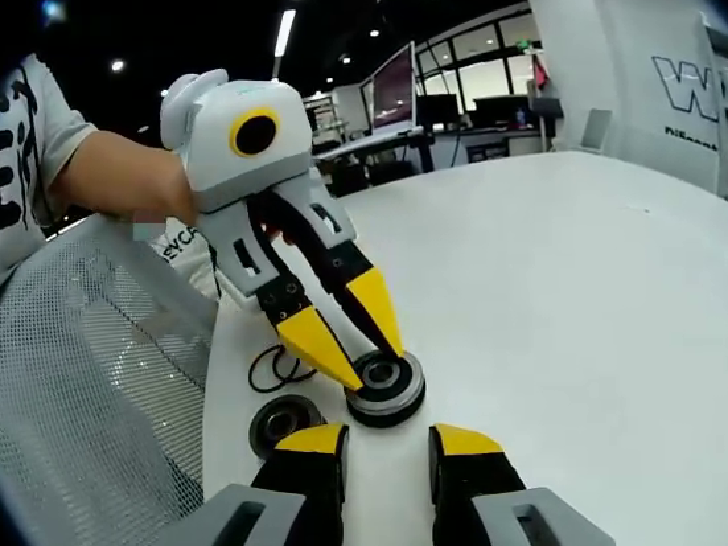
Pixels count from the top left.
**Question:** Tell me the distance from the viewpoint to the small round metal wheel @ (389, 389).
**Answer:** Roughly 12.4 cm.

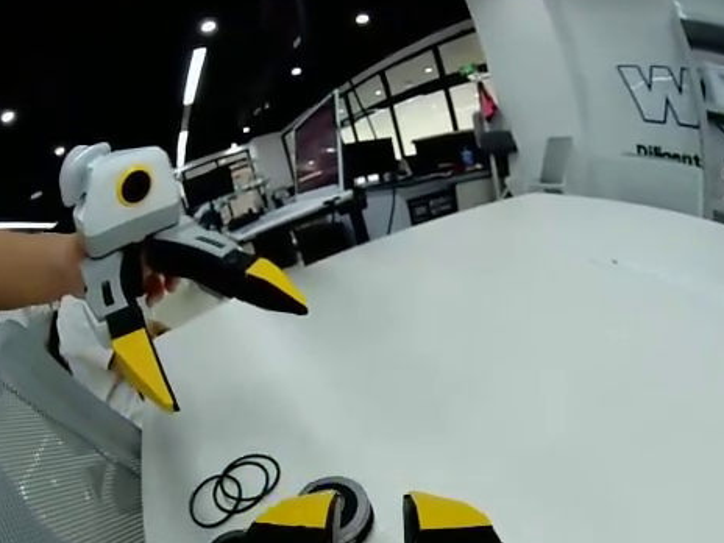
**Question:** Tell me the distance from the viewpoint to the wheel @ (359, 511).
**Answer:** Roughly 12.6 cm.

